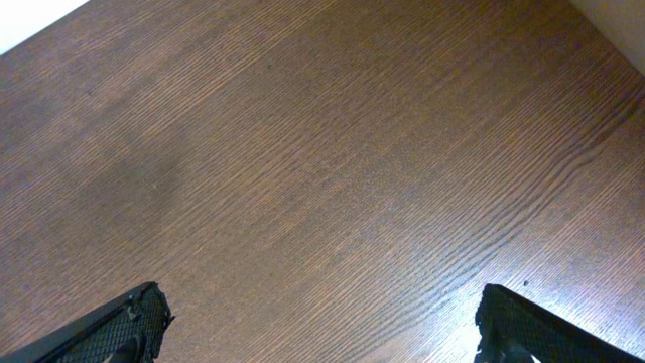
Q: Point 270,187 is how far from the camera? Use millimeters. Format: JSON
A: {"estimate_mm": 291}
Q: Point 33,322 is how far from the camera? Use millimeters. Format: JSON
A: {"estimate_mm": 268}
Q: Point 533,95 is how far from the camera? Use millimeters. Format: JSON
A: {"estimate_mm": 310}
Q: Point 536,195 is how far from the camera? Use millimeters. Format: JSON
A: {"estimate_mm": 291}
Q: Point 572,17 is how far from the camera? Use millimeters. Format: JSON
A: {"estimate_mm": 326}
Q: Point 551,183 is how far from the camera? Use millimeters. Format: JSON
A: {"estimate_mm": 293}
